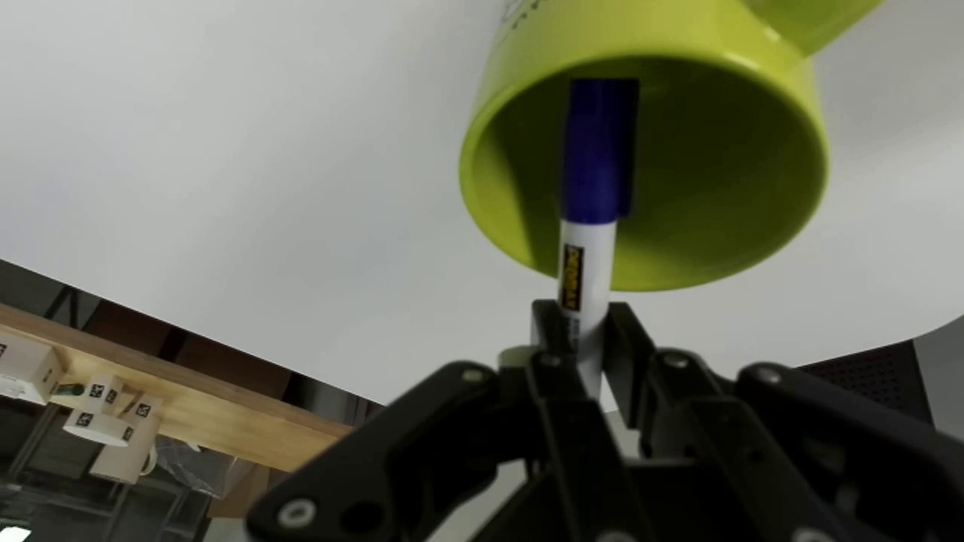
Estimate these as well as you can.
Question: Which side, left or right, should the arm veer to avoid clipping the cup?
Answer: left

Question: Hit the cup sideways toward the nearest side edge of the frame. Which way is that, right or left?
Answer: right

